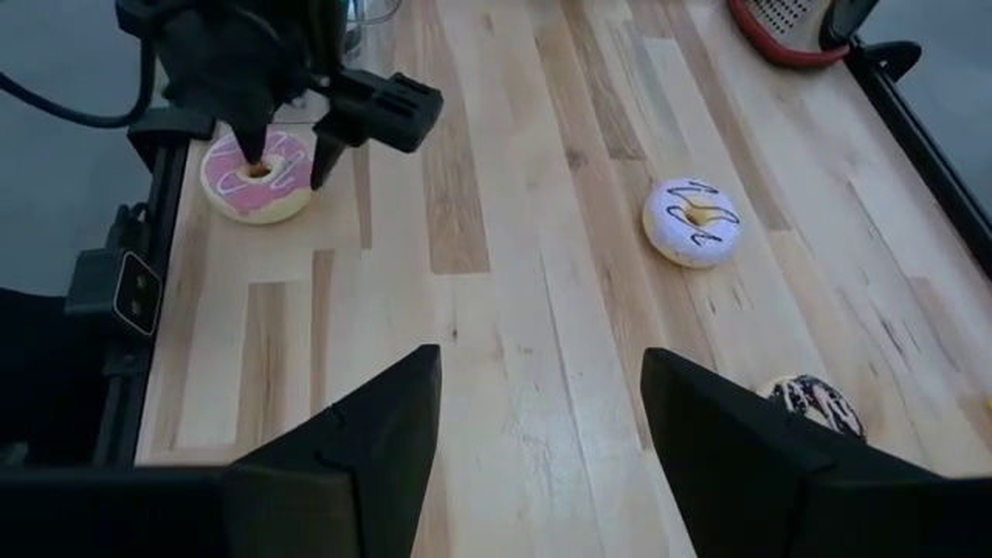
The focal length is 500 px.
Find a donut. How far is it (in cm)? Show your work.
Pixel: (690, 217)
Edge pixels: (646, 200), (735, 245)
Apparent size = sqrt((735 - 646)^2 + (245 - 200)^2) = 100 px
Physical size: about 8.1 cm
Distance = focal length * physical size / apparent size = 500 * 8.1 / 100 = 40.5 cm
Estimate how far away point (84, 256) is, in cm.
29.4
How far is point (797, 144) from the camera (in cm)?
53.4
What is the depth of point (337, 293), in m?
0.368
